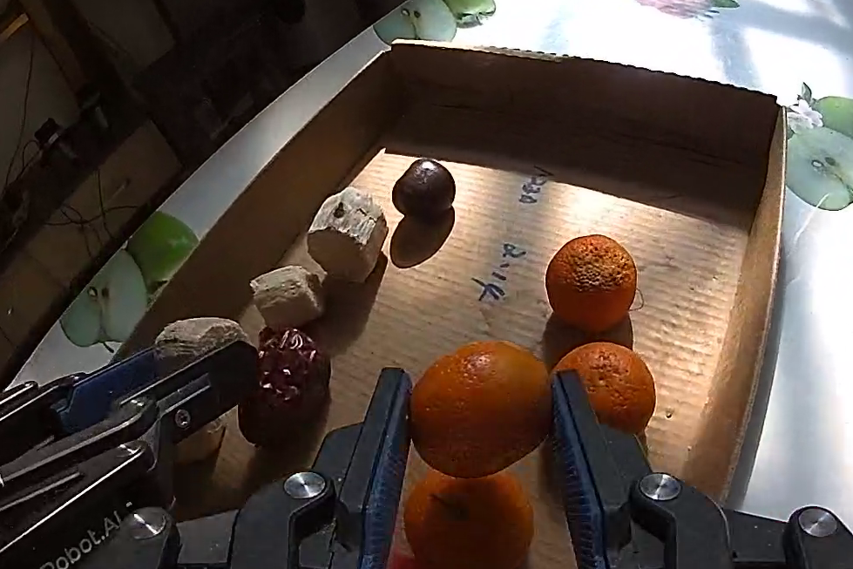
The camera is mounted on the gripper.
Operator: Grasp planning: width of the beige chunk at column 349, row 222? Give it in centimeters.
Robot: Approximately 2.9 centimeters.
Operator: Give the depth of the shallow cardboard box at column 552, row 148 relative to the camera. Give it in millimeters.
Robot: The depth is 244 millimeters.
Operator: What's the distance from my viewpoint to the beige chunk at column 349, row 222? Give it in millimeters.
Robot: Its depth is about 201 millimeters.
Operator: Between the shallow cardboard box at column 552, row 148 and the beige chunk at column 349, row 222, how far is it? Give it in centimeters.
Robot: 10.1 centimeters
